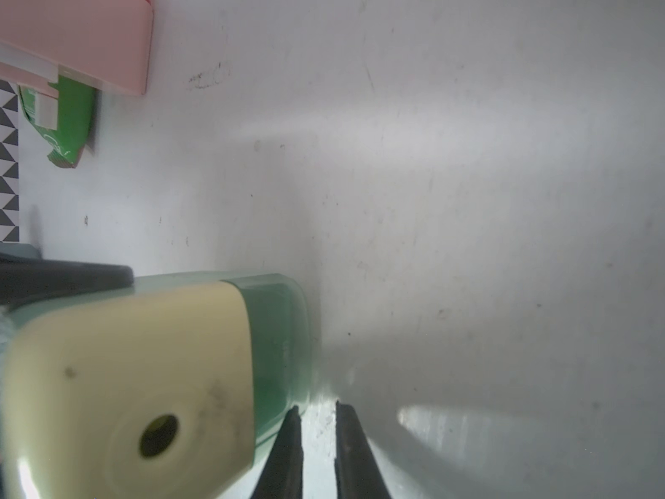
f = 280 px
Prompt: Distance and direction, both horizontal and vertical, from the gripper's aim to the green packet? Roughly is fine. Use a full sentence.
Response: For a straight-on approach to the green packet, shift the end effector 188 mm left and 64 mm up.

Prompt: How much more forward travel do the fingers need to be level with the green packet? Roughly is fine. Use a full sentence.
Response: Ignoring sideways offset, the green packet is ahead of the fingertips along the gripper's pointing direction by 176 mm.

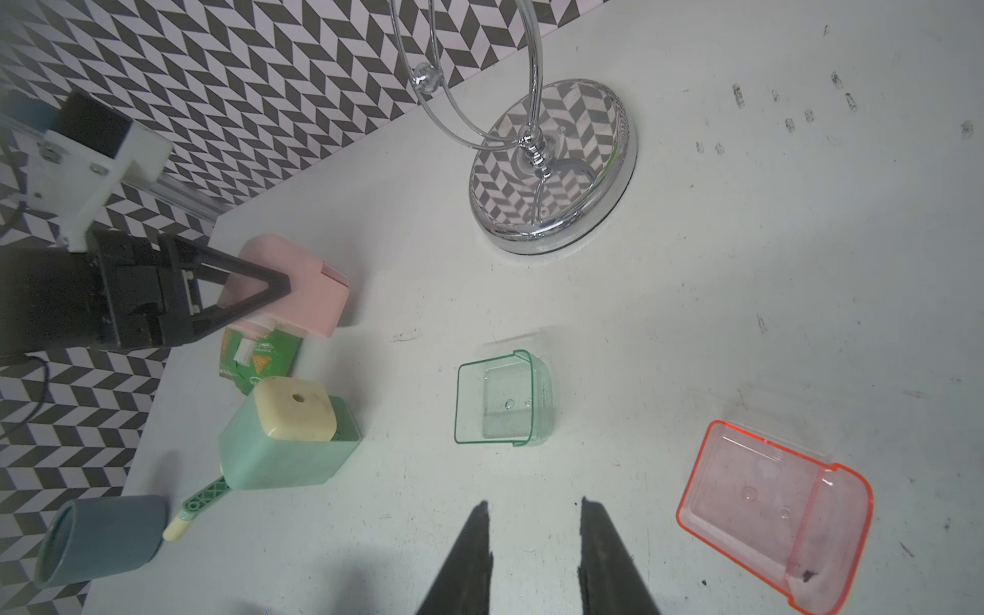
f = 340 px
Prompt: How much more forward travel do the fingers need to be level with the pink sharpener seen at (305, 314)? Roughly is fine. Use a full sentence.
Response: Ignoring sideways offset, the pink sharpener seen at (305, 314) is ahead of the fingertips along the gripper's pointing direction by 216 mm.

